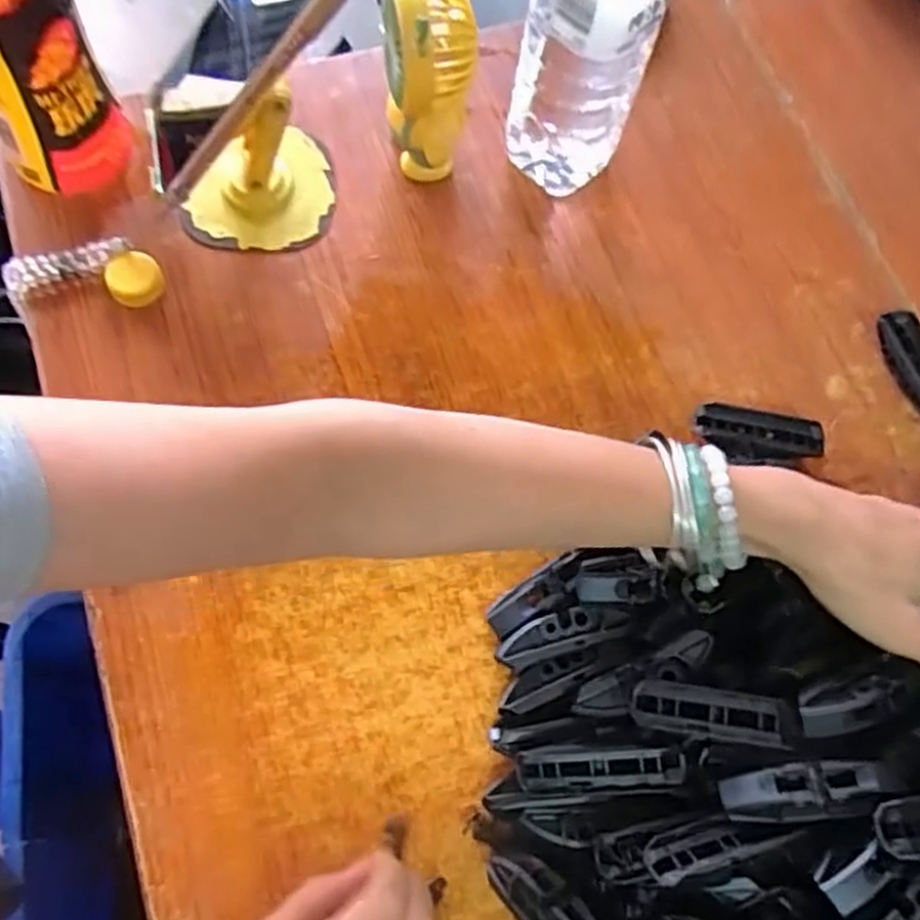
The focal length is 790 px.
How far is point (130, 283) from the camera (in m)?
0.444
